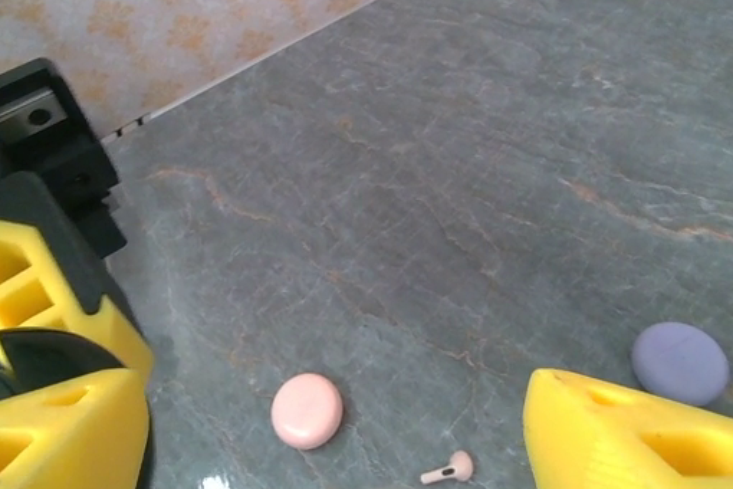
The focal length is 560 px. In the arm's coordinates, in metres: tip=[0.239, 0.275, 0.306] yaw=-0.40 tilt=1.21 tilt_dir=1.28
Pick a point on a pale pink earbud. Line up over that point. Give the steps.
Pale pink earbud: pixel (460, 468)
Going straight down, the gripper lands: below the image
Error right in the image ~ -0.003 m
Error up in the image ~ 0.062 m
Image right, in the arm's axes = (cos(yaw), sin(yaw)) = (cos(-0.40), sin(-0.40)) = (0.921, -0.389)
Image up, in the arm's axes = (-sin(yaw), cos(yaw)) = (0.389, 0.921)
Move = error right * image right + error up * image up = -0.003 * (0.921, -0.389) + 0.062 * (0.389, 0.921) = (0.021, 0.058) m
New position = tip + move = (0.239, 0.275) + (0.021, 0.058) = (0.260, 0.333) m
Length of the move = sqrt(0.021**2 + 0.058**2) = 0.062 m
Already lined up (within 0.02 m)? 0.062 >= 0.02, so no
